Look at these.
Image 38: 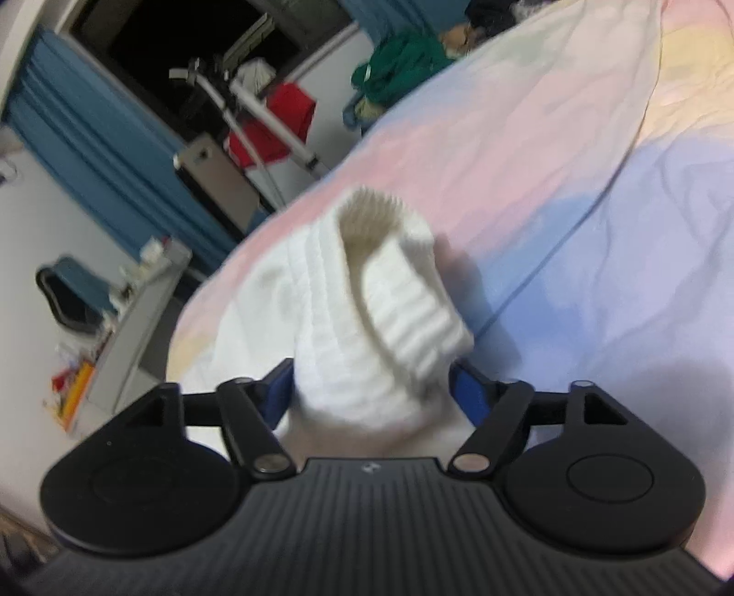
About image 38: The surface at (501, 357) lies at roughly 18.8 centimeters from the camera.
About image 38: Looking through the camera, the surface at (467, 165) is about 33.2 centimeters away.
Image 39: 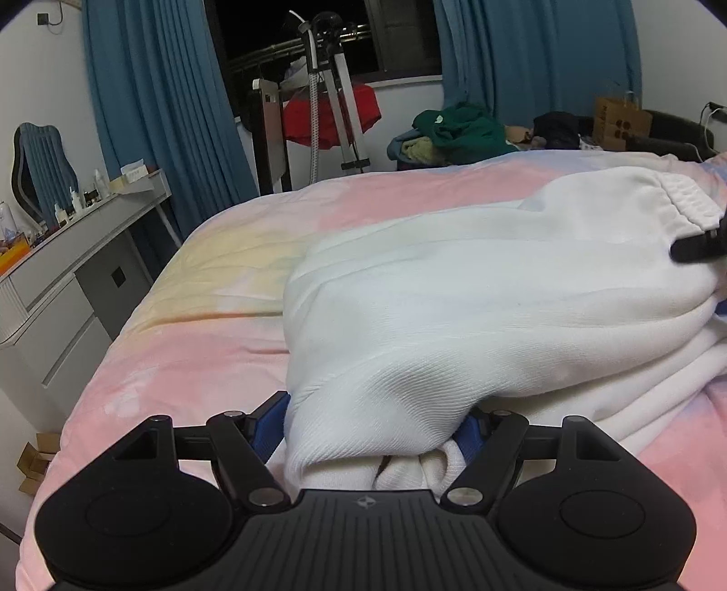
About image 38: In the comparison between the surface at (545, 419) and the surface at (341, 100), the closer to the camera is the surface at (545, 419).
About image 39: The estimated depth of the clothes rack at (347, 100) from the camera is 96.2 centimeters.
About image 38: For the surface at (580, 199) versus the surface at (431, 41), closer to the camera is the surface at (580, 199).
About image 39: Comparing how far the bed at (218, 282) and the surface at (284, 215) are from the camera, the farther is the surface at (284, 215).
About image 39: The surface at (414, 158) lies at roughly 135.1 centimeters from the camera.
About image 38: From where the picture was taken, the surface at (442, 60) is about 103.7 centimeters away.
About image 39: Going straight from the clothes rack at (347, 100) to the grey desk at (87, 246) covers 106.0 centimeters.
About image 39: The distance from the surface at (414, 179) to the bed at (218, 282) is 36.5 centimeters.
